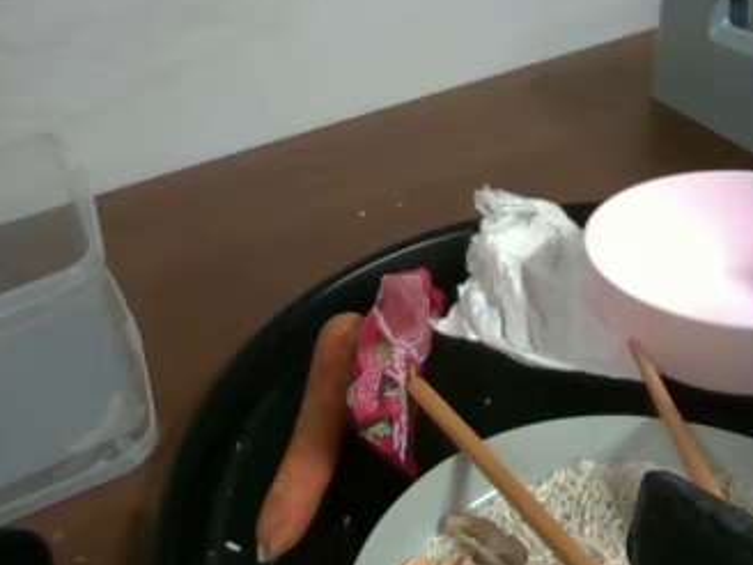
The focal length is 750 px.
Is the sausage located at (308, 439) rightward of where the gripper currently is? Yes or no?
yes
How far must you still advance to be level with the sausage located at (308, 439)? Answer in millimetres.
The sausage located at (308, 439) is 174mm ahead.
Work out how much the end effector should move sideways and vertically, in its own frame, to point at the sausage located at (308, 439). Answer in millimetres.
Go 14mm right and 133mm down.
